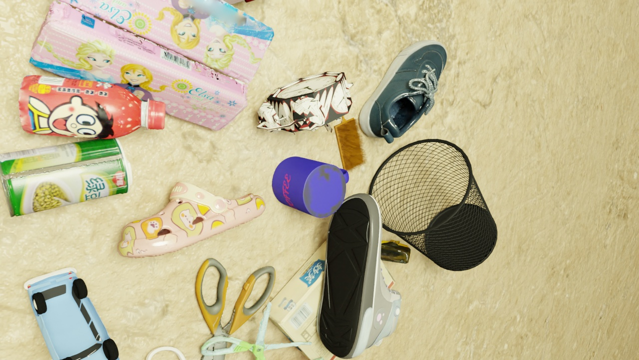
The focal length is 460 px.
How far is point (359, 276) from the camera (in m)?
0.692
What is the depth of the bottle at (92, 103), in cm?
49.5
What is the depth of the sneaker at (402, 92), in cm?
78.9
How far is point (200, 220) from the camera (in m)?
0.552
